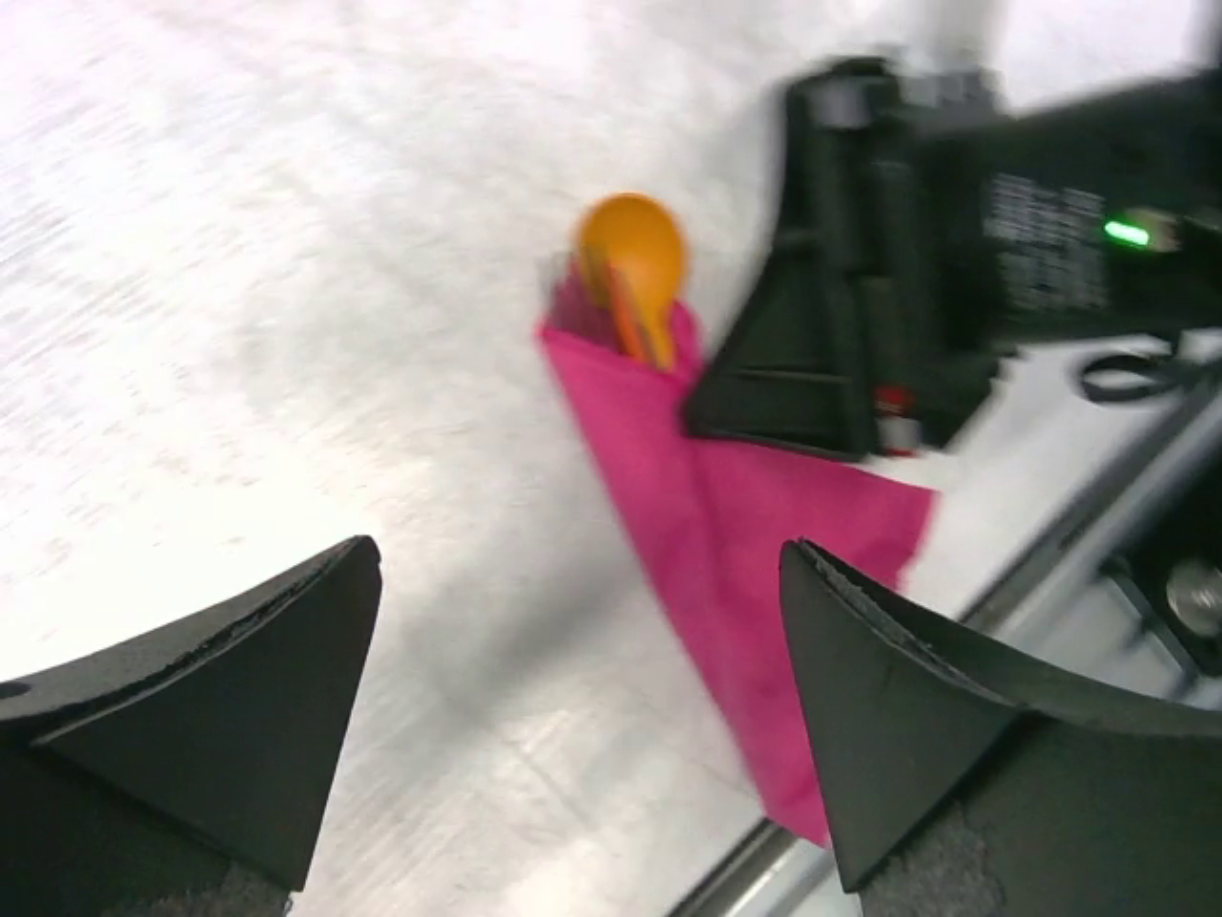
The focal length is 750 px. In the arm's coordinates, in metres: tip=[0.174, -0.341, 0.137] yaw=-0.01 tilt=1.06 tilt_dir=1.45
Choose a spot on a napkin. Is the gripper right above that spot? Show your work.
Napkin: at (726, 554)
Going straight down, the gripper lands at: (529, 570)
Offset right in the picture ≈ 0.067 m
Offset up in the picture ≈ 0.006 m
Picture right, in the arm's axes = (cos(yaw), sin(yaw)) = (cos(-0.01), sin(-0.01)) = (1.000, -0.010)
Picture up, in the arm's axes = (-sin(yaw), cos(yaw)) = (0.010, 1.000)
Move = offset right × picture right + offset up × picture up = 0.067 × (1.000, -0.010) + 0.006 × (0.010, 1.000) = (0.067, 0.005) m
Target = tip + move = (0.174, -0.341) + (0.067, 0.005) = (0.241, -0.336) m
Length of the move = √(0.067² + 0.005²) = 0.067 m
Lined up (within 0.02 m)? 0.067 ≥ 0.02, so no
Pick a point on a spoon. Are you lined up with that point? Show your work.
Spoon: at (634, 258)
Going straight down, the gripper lands at: (529, 570)
Offset right in the picture ≈ 0.033 m
Offset up in the picture ≈ 0.112 m
Picture right, in the arm's axes = (cos(yaw), sin(yaw)) = (cos(-0.01), sin(-0.01)) = (1.000, -0.010)
Picture up, in the arm's axes = (-sin(yaw), cos(yaw)) = (0.010, 1.000)
Move = offset right × picture right + offset up × picture up = 0.033 × (1.000, -0.010) + 0.112 × (0.010, 1.000) = (0.034, 0.112) m
Target = tip + move = (0.174, -0.341) + (0.034, 0.112) = (0.208, -0.229) m
Length of the move = √(0.034² + 0.112²) = 0.117 m
Lined up (within 0.02 m)? 0.117 ≥ 0.02, so no
